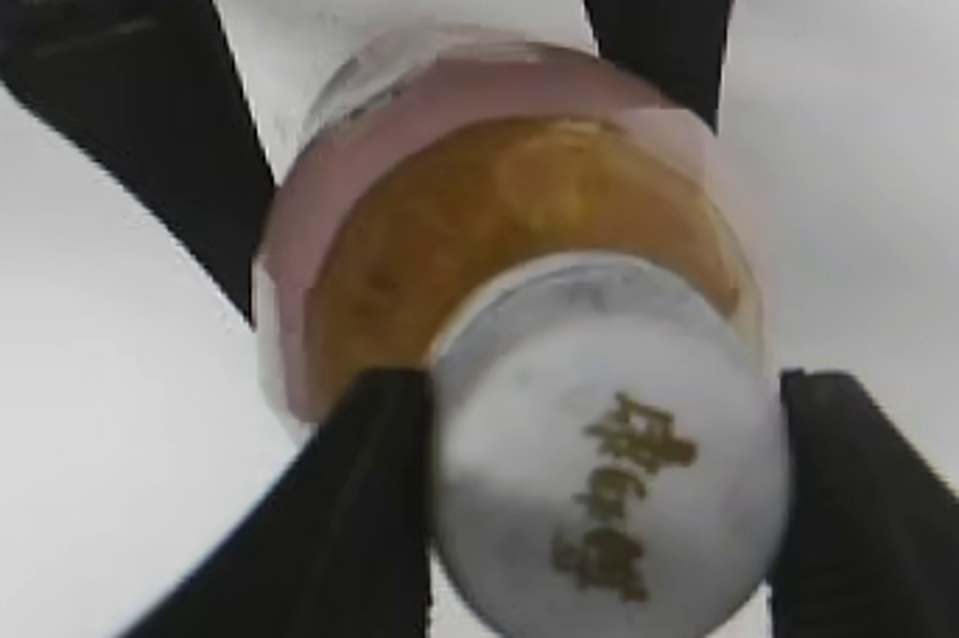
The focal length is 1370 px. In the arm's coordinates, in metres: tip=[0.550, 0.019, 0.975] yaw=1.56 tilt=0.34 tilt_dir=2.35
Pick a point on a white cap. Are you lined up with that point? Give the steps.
White cap: at (608, 513)
Spot straight below the gripper: (608, 480)
Error right in the picture: about -0.003 m
Error up in the picture: about 0.001 m
Picture right, in the arm's axes = (cos(yaw), sin(yaw)) = (cos(1.56), sin(1.56)) = (0.011, 1.000)
Picture up, in the arm's axes = (-sin(yaw), cos(yaw)) = (-1.000, 0.011)
Move = error right * picture right + error up * picture up = -0.003 * (0.011, 1.000) + 0.001 * (-1.000, 0.011) = (-0.001, -0.003) m
Target = tip + move = (0.550, 0.019) + (-0.001, -0.003) = (0.549, 0.016) m
Distance to move = sqrt((-0.001)^2 + (-0.003)^2) = 0.003 m
Lined up (within 0.02 m)? 0.003 < 0.02, so yes
